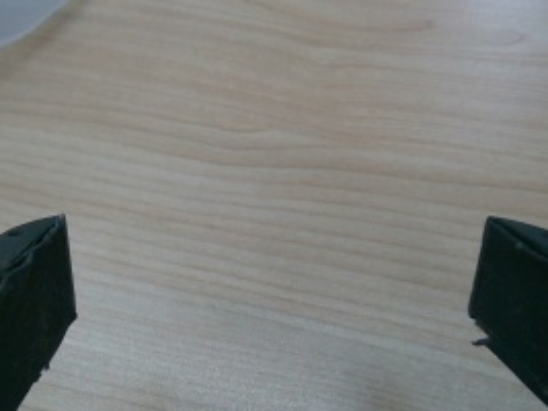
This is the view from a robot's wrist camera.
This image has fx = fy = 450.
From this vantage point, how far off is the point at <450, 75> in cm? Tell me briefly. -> Depth: 21.2 centimetres.
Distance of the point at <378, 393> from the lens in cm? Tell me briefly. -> About 13.1 centimetres from the camera.
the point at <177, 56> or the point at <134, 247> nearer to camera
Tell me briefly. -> Should be the point at <134, 247>.
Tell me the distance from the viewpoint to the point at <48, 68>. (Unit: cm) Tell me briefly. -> 20.7 centimetres or so.
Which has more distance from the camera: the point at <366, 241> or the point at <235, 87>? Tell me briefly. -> The point at <235, 87>, by depth.
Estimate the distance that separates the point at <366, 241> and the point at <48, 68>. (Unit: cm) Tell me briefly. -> 16.9 centimetres or so.
